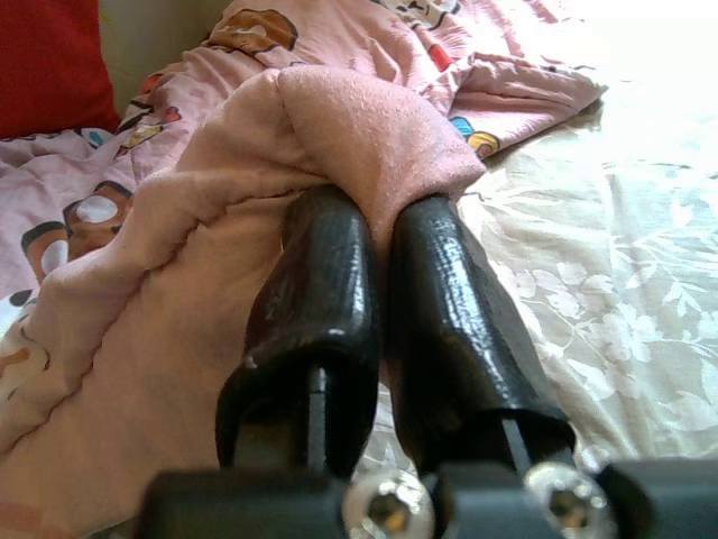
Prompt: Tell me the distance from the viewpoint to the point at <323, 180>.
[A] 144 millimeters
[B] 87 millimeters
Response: B

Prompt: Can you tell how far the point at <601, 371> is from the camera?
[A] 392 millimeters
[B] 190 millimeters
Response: A

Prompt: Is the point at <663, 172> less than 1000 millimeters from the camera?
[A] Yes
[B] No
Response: A

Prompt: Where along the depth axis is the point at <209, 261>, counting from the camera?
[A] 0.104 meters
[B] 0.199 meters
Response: A

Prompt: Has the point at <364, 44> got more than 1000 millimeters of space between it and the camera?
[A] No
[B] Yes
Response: A

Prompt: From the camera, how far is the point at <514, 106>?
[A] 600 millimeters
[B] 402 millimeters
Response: A

